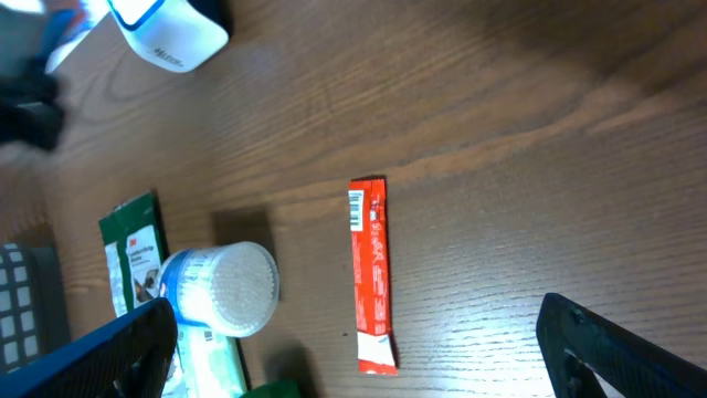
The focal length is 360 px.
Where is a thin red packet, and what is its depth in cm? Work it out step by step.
Pixel: (367, 191)
Endpoints: (366, 180), (378, 373)
Span in the image = √((378 − 366)² + (373 − 180)²) = 193 px
Physical span ≈ 15.7 cm
Depth = focal length × physical span ÷ span in the image = 360 × 15.7 ÷ 193 = 29.3 cm
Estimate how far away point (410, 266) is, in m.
0.279
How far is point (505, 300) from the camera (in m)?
0.245
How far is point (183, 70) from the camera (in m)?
0.389
